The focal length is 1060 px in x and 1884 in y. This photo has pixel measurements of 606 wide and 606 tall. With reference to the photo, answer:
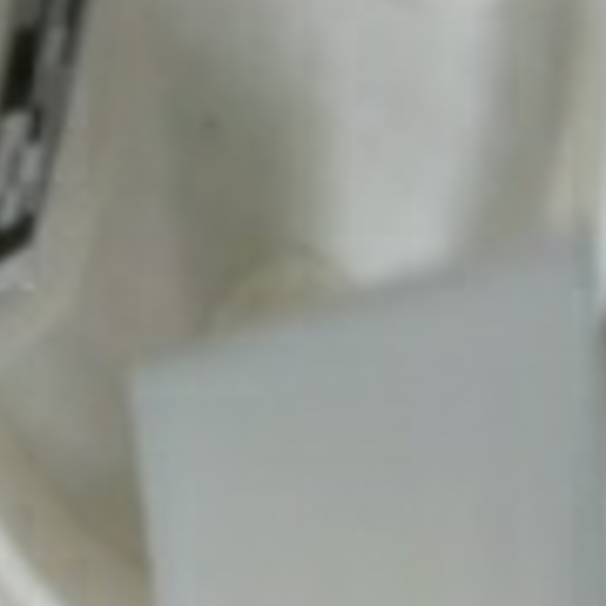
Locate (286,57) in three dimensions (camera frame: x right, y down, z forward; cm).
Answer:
(-0.3, -2.0, 15.8)

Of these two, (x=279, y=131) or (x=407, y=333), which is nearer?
(x=407, y=333)

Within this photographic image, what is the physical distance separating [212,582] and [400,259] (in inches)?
3.48

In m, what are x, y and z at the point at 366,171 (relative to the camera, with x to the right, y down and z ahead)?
(0.009, -0.011, 0.162)

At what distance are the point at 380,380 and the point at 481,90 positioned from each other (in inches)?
3.45

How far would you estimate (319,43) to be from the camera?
0.519 ft

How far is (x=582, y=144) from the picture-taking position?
0.500 feet

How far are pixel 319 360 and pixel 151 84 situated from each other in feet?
0.275

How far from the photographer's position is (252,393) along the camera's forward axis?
0.078 m

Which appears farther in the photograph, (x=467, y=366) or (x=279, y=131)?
(x=279, y=131)

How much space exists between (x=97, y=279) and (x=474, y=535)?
3.59 inches

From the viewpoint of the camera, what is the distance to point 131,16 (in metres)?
0.150

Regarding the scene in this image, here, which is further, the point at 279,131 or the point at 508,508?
the point at 279,131

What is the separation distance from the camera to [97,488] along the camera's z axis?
0.158 metres

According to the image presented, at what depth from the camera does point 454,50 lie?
0.161 metres

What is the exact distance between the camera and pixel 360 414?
79mm

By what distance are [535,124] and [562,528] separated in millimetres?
83

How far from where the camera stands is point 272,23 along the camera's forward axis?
157 millimetres

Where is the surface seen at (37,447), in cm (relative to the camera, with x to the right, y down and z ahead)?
(-3.9, 1.2, 15.4)

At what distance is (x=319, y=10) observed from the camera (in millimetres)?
158

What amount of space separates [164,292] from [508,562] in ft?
0.290
